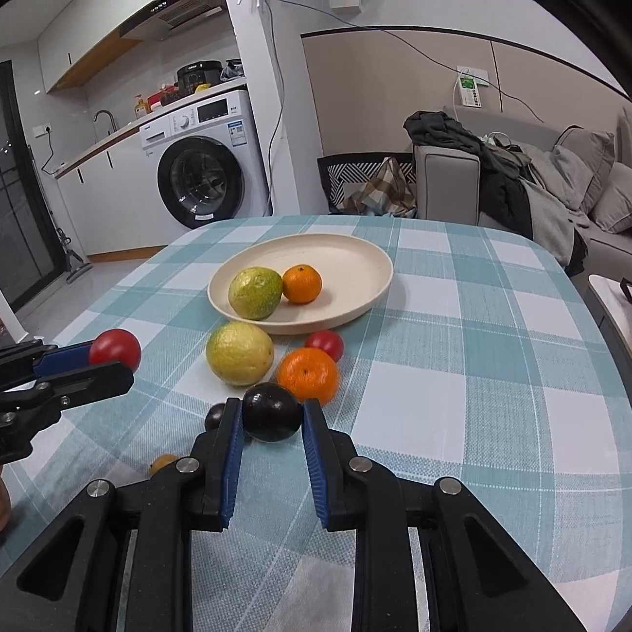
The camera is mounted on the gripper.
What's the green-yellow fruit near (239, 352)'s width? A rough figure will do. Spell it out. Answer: five centimetres
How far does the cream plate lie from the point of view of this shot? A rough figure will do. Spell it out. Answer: thirty-three centimetres
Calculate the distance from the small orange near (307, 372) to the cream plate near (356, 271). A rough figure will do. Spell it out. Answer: nineteen centimetres
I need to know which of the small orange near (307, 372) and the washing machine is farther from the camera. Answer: the washing machine
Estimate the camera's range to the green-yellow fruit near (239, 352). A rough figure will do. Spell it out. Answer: twenty centimetres
